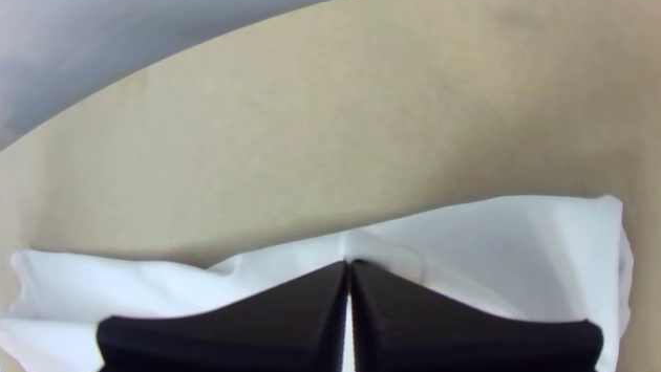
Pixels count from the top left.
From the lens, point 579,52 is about 16.7 centimeters away.
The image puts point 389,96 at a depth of 20.5 centimeters.
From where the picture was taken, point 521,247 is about 15.5 centimeters away.
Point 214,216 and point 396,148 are 13.0 centimeters apart.
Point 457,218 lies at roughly 17.2 centimeters from the camera.
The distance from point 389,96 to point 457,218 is 8.1 centimeters.
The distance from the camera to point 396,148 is 20.2 centimeters.
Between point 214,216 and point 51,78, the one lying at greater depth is point 51,78.
